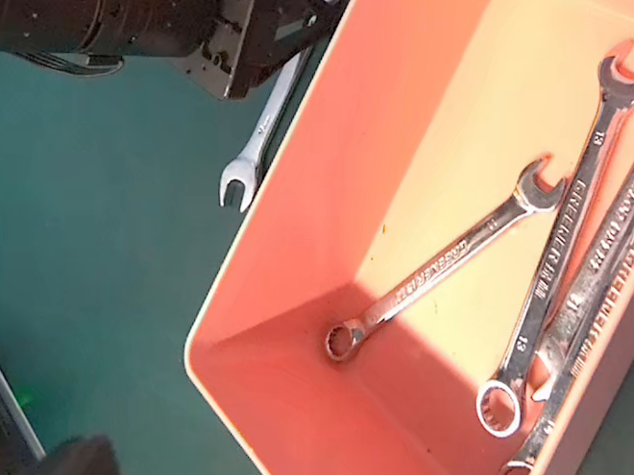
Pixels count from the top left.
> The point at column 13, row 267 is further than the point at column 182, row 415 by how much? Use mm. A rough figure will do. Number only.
161
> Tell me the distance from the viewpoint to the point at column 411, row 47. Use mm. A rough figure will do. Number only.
297
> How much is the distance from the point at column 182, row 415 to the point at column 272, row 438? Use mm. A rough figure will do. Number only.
163
